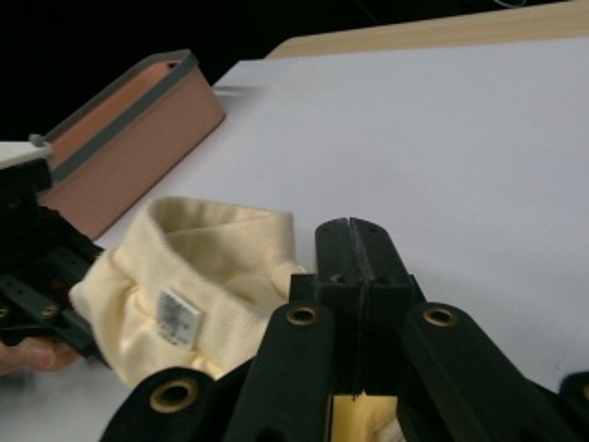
Input: How far back from pixel (451, 288) is pixel (284, 70) along the optical axis? (in metres) Reply in plain English.
Output: Around 0.344 meters deeper.
Input: Need depth of the bin located at (129, 129) from the camera. (in metres) Reply in plain English.
Output: That's 0.455 meters.
Input: What's the range from the camera to pixel (186, 232)? (in metres) Reply in plain English.
Output: Its depth is about 0.178 meters.
Input: Find which of pixel (126, 207) and pixel (453, 264) lies farther from the camera. Reply in plain English.
Output: Looks like pixel (126, 207).
Input: I need to know which is nearer the camera, pixel (389, 140) or pixel (387, 207). Reply in plain English.
Output: The nearer one is pixel (387, 207).
Input: Kindly provide the distance between the bin located at (129, 129) and pixel (186, 232). (in metres) Reply in plain English.
Output: Straight line: 0.327 meters.
Input: Distance from pixel (451, 288) to pixel (389, 140)? (in metres) Reply in plain English.
Output: Around 0.152 meters, point to point.
